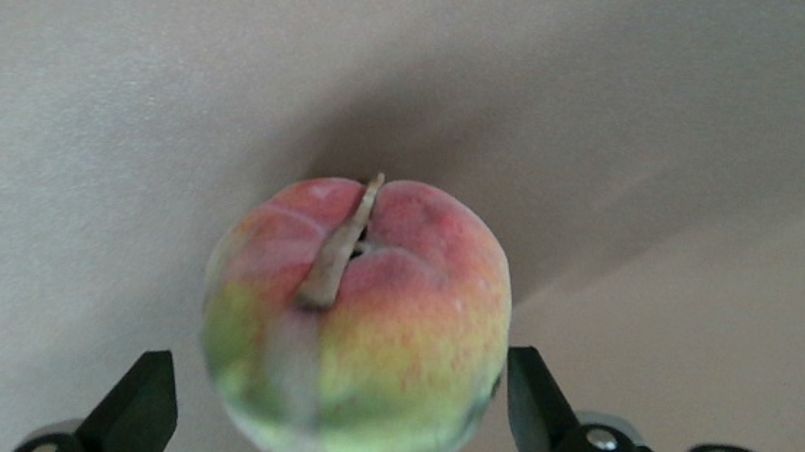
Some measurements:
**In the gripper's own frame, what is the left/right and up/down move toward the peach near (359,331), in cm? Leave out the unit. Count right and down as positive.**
[0.6, -2.7]

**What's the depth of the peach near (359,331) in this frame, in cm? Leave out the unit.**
12.0

